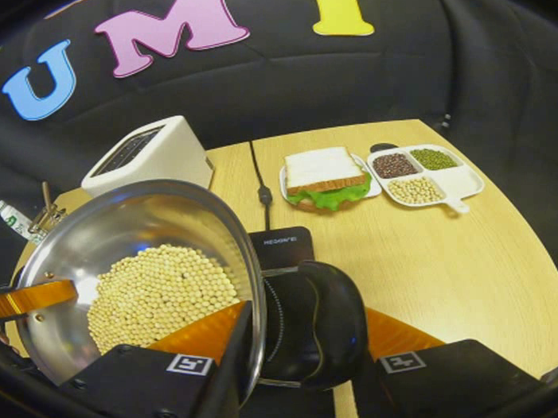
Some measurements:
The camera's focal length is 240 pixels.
How far into the scene is the divided tray at <427, 176>, counting from the camera (inches)? A rough figure will do.
approximately 12 in
Is the black handle at <341, 325> more than 2.3 in from where the picture was taken? Return a boolean.
true
Estimate how far the beans at <156, 296> lies from the surface at <260, 176> in the physical scene. (in inches) A rough figure will do.
approximately 11 in
the pot at <132, 228> further than 4.6 in from cam
Return a boolean.
true
Tell me the distance from the viewpoint to the beans at <156, 296>. (in inches) A rough figure will do.
approximately 7 in
